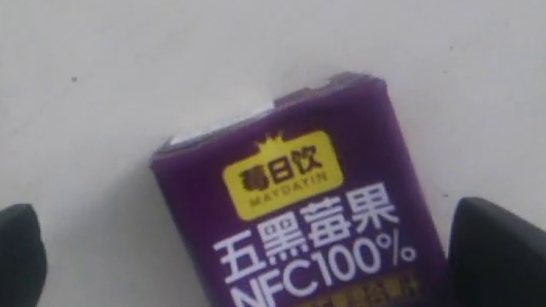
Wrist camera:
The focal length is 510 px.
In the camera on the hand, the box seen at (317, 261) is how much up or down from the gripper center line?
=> Up 1.4 cm.
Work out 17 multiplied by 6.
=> 102
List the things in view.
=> A printed juice carton, two dark gripper fingers, a pale surface
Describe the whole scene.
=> A purple carton with a yellow logo and white Chinese text lies tilted on a pale, slightly speckled surface. Dark, blurry gripper fingers show at the left and right edges of the photo.
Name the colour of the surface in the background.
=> Off-white or light grey
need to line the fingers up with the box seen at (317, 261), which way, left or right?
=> Right.
